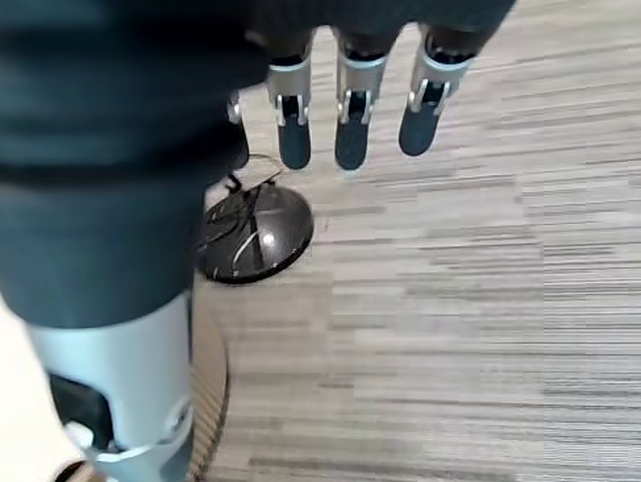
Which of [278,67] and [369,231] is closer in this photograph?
[278,67]

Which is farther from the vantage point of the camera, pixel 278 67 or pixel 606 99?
pixel 606 99

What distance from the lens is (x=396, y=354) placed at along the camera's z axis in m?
0.818

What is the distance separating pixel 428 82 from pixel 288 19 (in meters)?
0.081

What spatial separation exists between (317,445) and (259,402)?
0.131 m

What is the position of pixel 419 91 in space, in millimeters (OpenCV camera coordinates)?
(34, -52, 152)

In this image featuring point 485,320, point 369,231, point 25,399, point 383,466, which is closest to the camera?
point 25,399

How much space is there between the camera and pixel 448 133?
1.301m

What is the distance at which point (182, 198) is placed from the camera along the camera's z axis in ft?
0.196

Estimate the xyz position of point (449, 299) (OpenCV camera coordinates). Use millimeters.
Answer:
(263, 121, 896)

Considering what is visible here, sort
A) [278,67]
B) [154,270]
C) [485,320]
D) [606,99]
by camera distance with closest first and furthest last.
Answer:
[154,270]
[278,67]
[485,320]
[606,99]

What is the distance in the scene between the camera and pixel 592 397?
743 millimetres

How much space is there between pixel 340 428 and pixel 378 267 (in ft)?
1.211

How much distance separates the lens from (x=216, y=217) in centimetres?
110.5

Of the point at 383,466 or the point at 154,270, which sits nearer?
the point at 154,270

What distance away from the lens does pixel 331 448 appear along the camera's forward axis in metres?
0.709

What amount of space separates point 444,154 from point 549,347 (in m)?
0.613

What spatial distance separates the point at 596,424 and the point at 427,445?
0.870 feet

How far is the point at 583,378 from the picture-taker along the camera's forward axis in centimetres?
76.6

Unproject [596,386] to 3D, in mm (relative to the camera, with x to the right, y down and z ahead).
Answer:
(458, 244, 755)

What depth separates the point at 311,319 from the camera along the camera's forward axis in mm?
887

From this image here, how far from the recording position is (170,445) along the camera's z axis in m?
0.099

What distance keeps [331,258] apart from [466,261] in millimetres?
296
